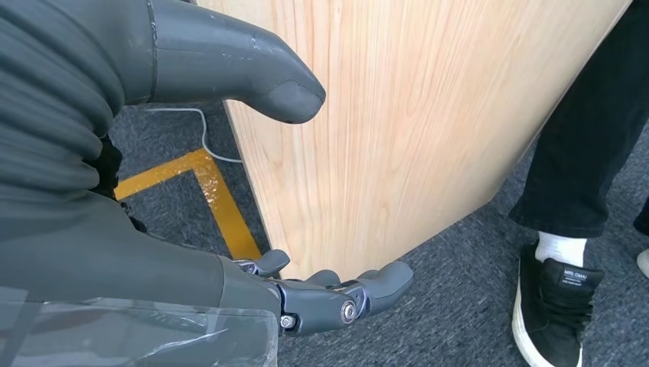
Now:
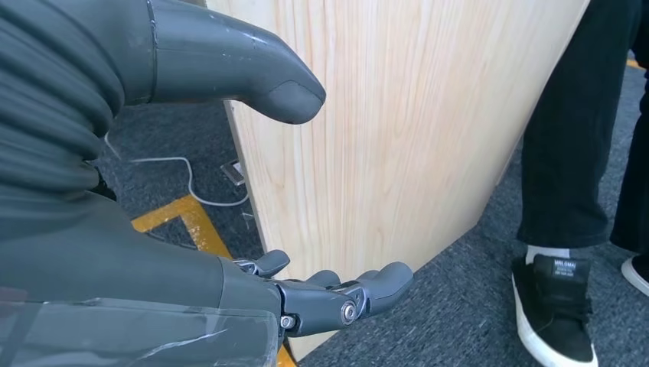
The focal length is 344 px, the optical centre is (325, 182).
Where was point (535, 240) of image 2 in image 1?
[549, 224]
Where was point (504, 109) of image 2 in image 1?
[536, 86]
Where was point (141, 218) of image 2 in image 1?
[154, 169]
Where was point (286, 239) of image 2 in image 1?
[284, 214]
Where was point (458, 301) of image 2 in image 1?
[461, 277]
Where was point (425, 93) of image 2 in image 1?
[445, 69]
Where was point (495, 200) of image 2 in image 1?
[515, 177]
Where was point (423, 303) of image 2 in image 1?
[425, 275]
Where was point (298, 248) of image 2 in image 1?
[297, 222]
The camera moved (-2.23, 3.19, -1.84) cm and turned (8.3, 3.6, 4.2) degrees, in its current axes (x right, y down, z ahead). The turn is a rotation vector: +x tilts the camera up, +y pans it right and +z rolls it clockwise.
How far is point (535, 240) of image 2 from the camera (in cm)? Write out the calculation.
Match in image 1: (549, 224)
Lens distortion: small
Without the rotation = (549, 224) rotated by (-8.3, -3.6, -4.2) degrees = (529, 257)
Parallax in y = 257 - 240 = 17 px
Pixels from centre = 257 - 182 = 75 px
Depth = (focal length * move down - pixels from centre * move ahead) / parallax = (344 * 3.19 - 75 * (-1.84)) / 17 = (1097.36 - (-138)) / 17 = 1235.36 / 17 = 72.7 cm
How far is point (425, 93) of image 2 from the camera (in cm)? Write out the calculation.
Match in image 1: (445, 69)
Lens distortion: small
Without the rotation = (445, 69) rotated by (-8.3, -3.6, -4.2) degrees = (411, 116)
Parallax in y = 116 - 93 = 23 px
Pixels from centre = 116 - 182 = -66 px
Depth = (focal length * move down - pixels from centre * move ahead) / parallax = (344 * 3.19 - (-66) * (-1.84)) / 23 = (1097.36 - 121.44) / 23 = 975.92 / 23 = 42.4 cm
